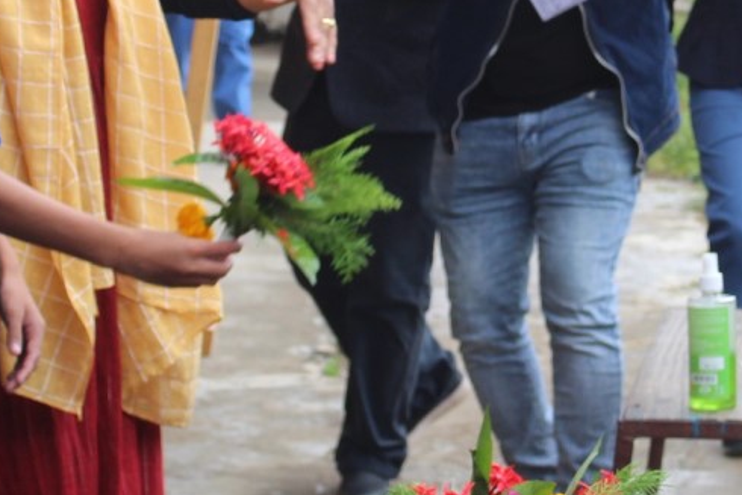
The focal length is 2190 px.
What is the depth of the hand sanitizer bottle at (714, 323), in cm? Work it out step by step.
Edge pixels: (710, 251), (713, 414)
Physical size ≈ 31.8 cm
Apparent size = √((713 - 710)² + (414 - 251)²) = 163 px
Distance from the camera = focal length · physical size / apparent size = 2190 · 31.8 / 163 = 427.3 cm
